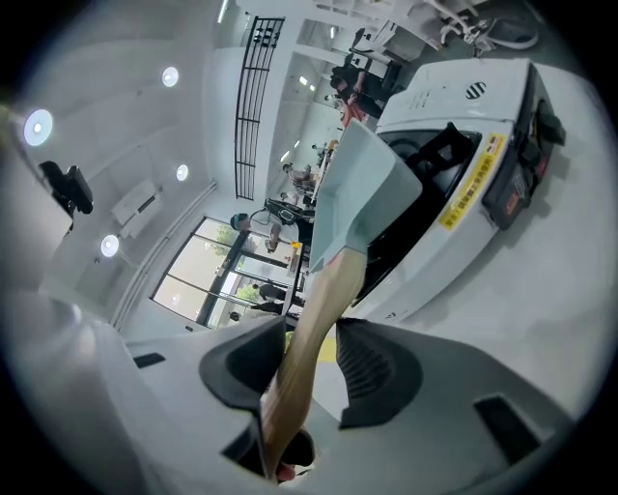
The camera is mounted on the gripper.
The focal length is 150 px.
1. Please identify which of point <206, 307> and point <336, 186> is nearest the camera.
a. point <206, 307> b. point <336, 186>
b. point <336, 186>
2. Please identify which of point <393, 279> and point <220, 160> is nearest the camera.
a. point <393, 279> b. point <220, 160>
a. point <393, 279>
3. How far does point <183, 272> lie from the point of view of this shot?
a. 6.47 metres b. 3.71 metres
b. 3.71 metres
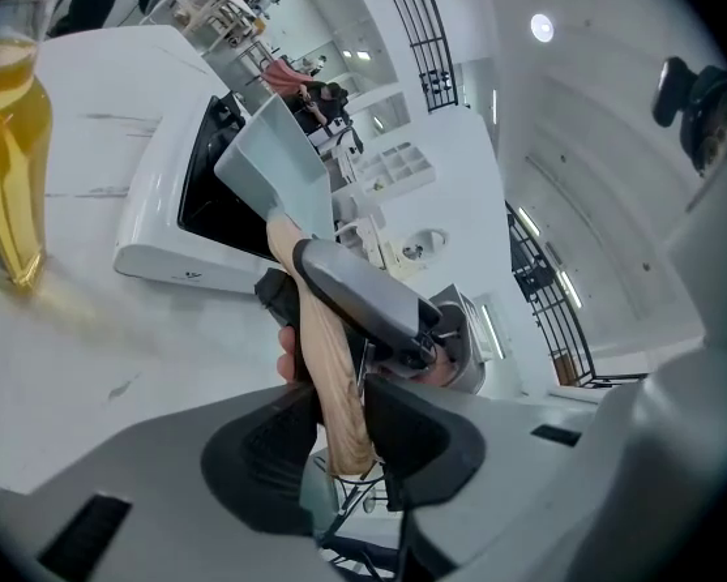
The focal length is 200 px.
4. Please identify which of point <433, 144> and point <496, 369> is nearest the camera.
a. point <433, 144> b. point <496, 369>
a. point <433, 144>
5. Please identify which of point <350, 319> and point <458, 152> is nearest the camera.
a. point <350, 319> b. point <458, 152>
a. point <350, 319>
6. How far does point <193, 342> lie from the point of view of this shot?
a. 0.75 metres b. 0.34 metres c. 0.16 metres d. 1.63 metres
c. 0.16 metres
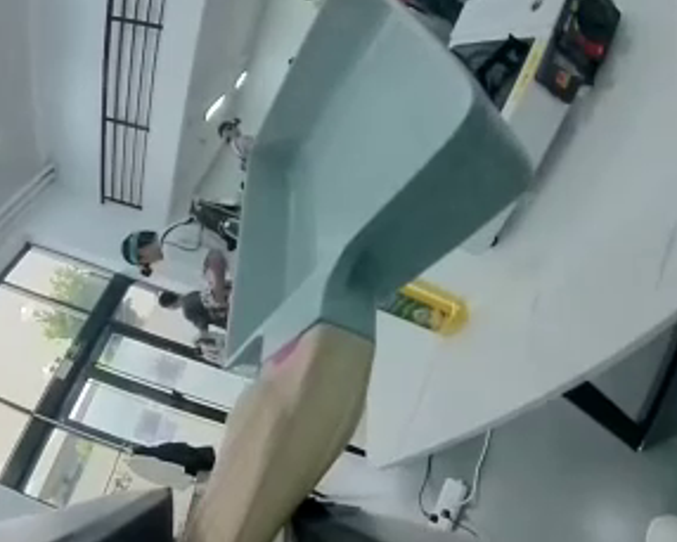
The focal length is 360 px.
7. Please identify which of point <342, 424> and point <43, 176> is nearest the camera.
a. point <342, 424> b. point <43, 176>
a. point <342, 424>
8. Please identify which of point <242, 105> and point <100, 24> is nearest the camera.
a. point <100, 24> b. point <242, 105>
a. point <100, 24>
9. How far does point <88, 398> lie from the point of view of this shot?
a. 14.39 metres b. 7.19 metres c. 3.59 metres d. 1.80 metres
c. 3.59 metres
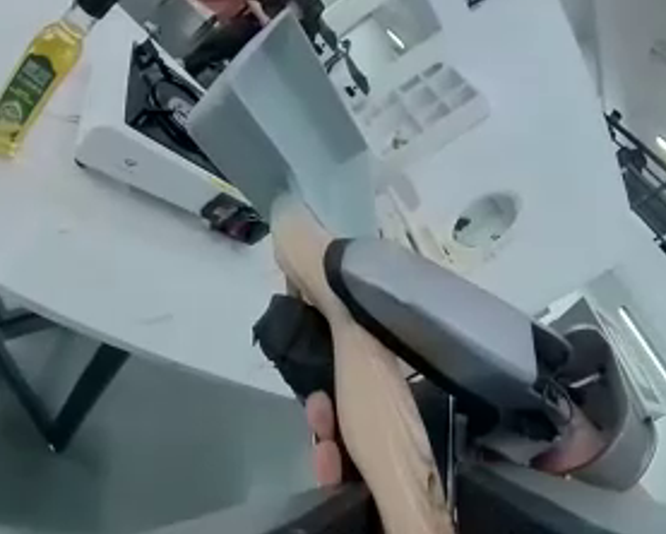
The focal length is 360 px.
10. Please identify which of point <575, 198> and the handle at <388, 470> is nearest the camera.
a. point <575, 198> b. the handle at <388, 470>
b. the handle at <388, 470>
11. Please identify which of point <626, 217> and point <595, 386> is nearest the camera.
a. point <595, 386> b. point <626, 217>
a. point <595, 386>
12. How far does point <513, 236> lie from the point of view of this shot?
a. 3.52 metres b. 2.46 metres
b. 2.46 metres
